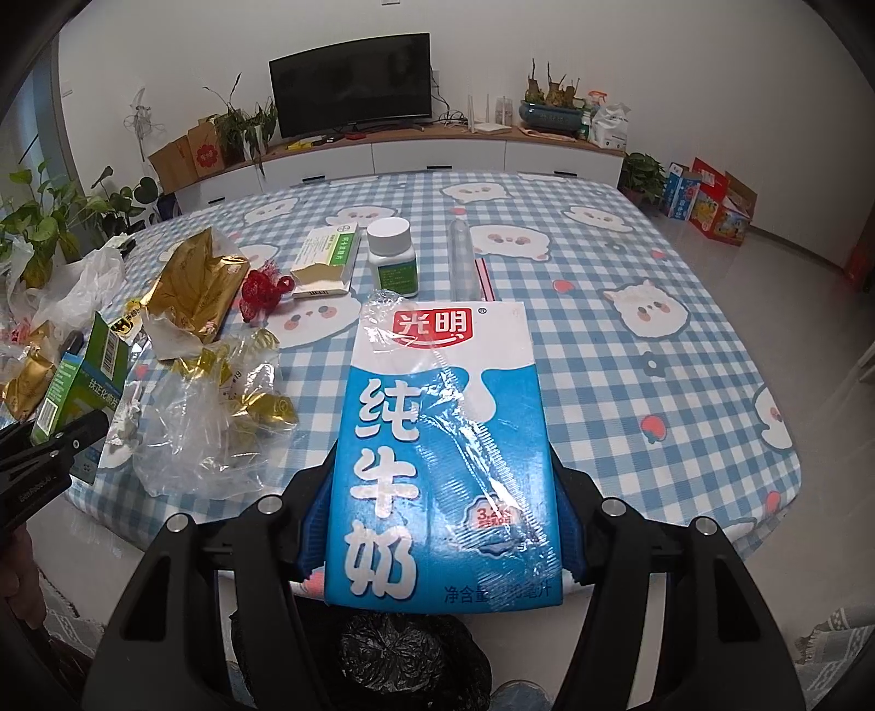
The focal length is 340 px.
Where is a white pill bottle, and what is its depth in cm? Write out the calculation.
Pixel: (390, 248)
Edges: (368, 260), (415, 255)
Apparent size = sqrt((415 - 368)**2 + (260 - 255)**2) = 47 px
Actual size ~ 4.0 cm
Depth = focal length * actual size / apparent size = 340 * 4.0 / 47 = 28.9 cm
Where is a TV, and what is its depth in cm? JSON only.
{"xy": [372, 80], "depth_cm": 107.1}
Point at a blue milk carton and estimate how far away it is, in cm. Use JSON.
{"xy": [442, 519], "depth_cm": 8.0}
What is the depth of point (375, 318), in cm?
12.4
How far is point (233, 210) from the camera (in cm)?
49.7
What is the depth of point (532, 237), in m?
0.385
